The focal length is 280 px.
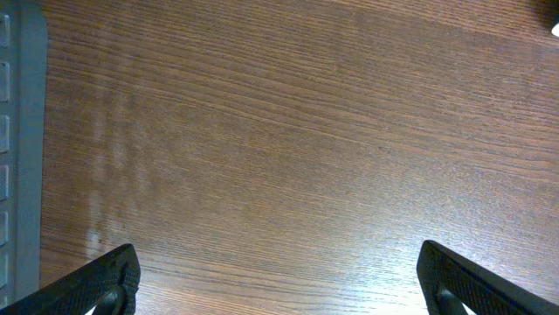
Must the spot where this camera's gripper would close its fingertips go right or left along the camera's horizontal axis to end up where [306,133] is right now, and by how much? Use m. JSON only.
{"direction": "right", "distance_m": 0.023}

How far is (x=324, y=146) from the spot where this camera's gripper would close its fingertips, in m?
0.163

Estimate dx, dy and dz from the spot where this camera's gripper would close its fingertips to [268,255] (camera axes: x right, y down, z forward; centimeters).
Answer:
(-1.0, 5.8, 17.1)

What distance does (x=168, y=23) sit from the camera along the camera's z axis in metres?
0.236

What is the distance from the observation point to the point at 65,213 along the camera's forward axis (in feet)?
0.875

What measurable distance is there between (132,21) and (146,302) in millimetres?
261

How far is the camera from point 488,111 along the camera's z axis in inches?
9.33

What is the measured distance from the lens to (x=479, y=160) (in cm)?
24.4

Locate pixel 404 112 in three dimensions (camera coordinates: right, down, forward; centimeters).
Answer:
(10.5, -3.9, 24.0)

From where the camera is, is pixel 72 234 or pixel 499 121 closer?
pixel 499 121

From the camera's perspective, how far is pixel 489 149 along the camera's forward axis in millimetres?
242

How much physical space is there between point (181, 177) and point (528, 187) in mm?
308

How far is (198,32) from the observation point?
9.30 inches

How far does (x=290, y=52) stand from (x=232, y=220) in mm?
156

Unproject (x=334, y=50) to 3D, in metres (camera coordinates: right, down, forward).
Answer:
(0.044, -0.089, 0.234)

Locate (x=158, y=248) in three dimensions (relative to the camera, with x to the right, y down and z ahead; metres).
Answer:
(-0.116, 0.085, 0.269)

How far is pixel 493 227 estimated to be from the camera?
253 mm

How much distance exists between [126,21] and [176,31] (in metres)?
0.044

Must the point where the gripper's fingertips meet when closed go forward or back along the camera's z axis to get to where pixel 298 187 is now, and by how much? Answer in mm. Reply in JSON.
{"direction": "forward", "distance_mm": 159}

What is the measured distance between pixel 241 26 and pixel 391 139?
15.9 cm

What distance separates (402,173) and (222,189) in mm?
161

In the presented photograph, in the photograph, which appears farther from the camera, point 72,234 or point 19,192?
point 72,234

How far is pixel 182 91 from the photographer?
0.802 ft

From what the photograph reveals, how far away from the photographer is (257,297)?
273 millimetres
